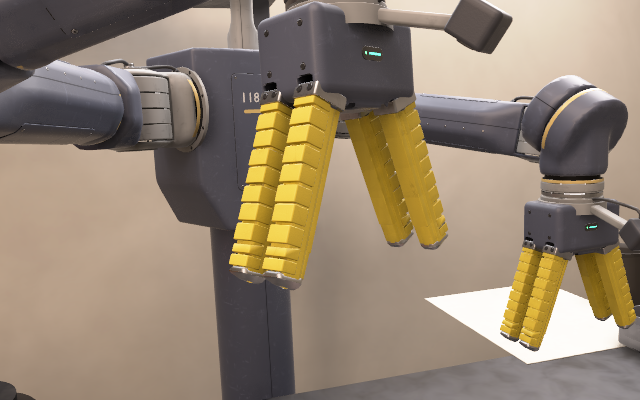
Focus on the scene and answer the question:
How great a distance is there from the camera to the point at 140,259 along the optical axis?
61.48 inches

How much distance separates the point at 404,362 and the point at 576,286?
70.8cm

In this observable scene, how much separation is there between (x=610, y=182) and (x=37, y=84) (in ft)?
6.46

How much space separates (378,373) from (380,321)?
0.18 meters

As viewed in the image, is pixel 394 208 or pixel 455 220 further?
pixel 455 220

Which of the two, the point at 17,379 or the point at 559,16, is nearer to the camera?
the point at 17,379

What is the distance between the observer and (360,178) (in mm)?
1716

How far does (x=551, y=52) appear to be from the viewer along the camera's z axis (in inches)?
72.86

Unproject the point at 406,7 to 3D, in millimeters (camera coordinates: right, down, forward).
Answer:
(267, -594, 1691)

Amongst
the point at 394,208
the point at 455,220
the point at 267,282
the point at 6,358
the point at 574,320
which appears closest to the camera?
the point at 394,208

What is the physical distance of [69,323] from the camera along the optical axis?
1.53 metres

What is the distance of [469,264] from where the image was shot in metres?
1.86

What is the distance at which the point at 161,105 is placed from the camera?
0.83m

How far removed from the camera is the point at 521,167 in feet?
6.14

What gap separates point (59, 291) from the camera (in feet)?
4.96

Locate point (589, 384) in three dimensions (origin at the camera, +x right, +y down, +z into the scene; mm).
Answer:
(461, 315, 936)

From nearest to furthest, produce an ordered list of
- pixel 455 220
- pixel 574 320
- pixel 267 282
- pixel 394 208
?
pixel 394 208 < pixel 267 282 < pixel 574 320 < pixel 455 220

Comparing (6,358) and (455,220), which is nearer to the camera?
(6,358)

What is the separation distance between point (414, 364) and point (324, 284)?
0.44 m

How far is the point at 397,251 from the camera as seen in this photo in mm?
1781

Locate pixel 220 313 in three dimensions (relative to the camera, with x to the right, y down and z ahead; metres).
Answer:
(-0.191, 0.218, 1.052)

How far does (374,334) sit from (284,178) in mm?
1576

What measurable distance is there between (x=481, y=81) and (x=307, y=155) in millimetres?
1632
